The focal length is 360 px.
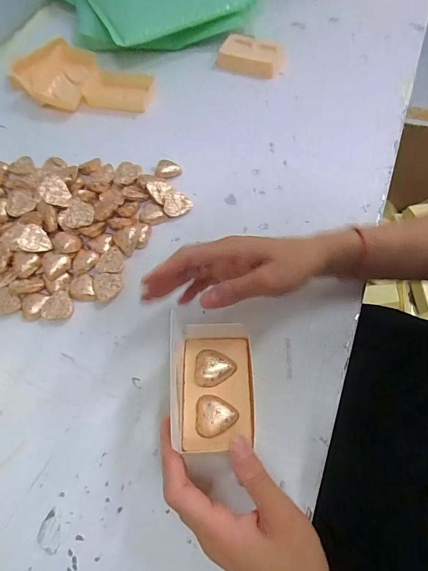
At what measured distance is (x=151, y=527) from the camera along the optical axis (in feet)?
0.94

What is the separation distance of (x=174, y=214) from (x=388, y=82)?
0.39 m

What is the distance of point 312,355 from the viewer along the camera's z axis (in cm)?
34.5

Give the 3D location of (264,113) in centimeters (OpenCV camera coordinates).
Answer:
(7.3, -25.0, 52.2)

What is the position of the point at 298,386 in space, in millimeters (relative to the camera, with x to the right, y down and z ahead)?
(79, 93, 332)

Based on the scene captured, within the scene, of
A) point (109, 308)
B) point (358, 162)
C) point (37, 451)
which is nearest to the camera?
point (37, 451)

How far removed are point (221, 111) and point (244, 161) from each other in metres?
0.11

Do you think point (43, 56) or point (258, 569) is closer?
point (258, 569)

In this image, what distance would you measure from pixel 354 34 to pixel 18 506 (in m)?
0.78

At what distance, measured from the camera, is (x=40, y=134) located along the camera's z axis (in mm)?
540

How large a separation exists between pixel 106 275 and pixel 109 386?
0.12 metres

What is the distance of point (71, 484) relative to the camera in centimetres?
30.6

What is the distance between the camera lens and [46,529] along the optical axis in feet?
0.96

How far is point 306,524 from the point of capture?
236 mm

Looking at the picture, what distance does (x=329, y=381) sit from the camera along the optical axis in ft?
1.09

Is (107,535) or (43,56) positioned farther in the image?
(43,56)

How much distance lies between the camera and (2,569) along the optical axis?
0.922 feet

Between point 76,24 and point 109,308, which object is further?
point 76,24

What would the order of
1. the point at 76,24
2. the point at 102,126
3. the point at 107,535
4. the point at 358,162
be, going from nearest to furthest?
the point at 107,535 → the point at 358,162 → the point at 102,126 → the point at 76,24

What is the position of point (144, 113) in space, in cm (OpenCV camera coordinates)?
(-10.4, -25.8, 54.1)

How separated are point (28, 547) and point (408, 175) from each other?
1.09m

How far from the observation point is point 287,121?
1.682 ft

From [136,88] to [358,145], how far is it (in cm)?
34.7
